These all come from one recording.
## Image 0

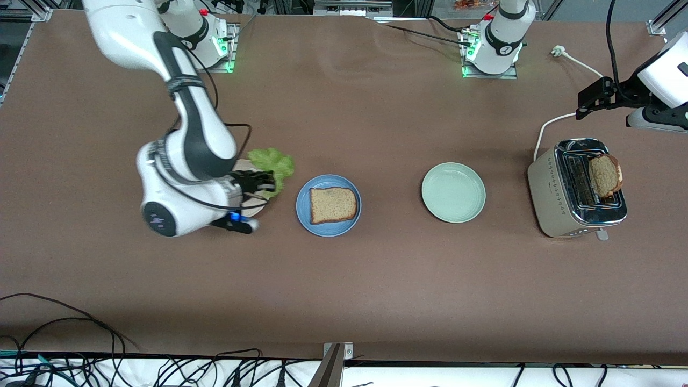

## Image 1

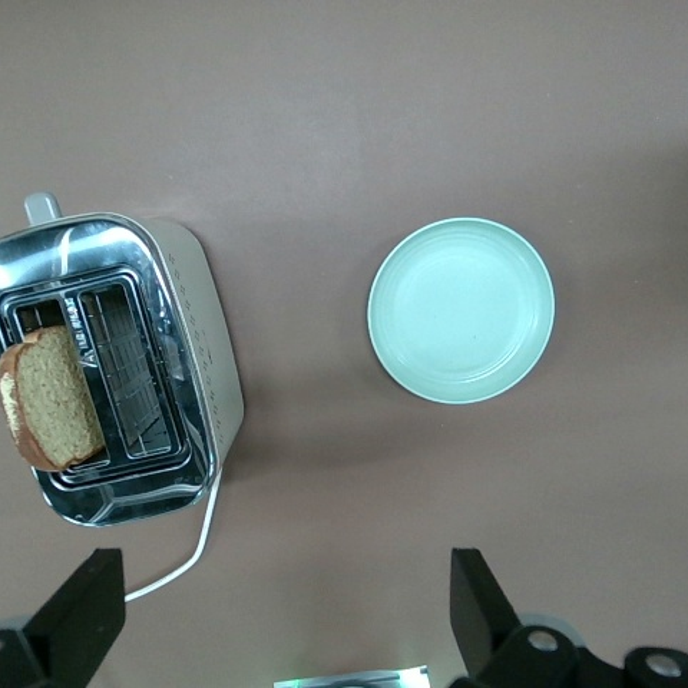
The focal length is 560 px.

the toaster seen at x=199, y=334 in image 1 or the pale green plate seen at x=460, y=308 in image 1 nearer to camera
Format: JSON {"answer": "toaster"}
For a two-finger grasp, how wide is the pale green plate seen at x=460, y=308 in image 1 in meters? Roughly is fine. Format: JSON {"answer_m": 0.20}
